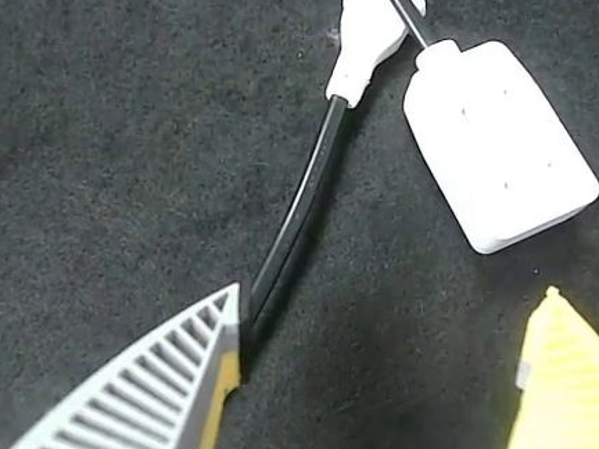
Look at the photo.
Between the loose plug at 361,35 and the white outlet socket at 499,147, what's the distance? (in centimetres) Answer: 5.2 centimetres
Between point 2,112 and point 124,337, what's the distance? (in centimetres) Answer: 7.9 centimetres
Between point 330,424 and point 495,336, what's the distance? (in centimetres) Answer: 4.7 centimetres
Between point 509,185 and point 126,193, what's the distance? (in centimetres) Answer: 10.1 centimetres
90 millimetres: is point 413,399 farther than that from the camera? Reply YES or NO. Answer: YES
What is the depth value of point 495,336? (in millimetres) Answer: 161 millimetres
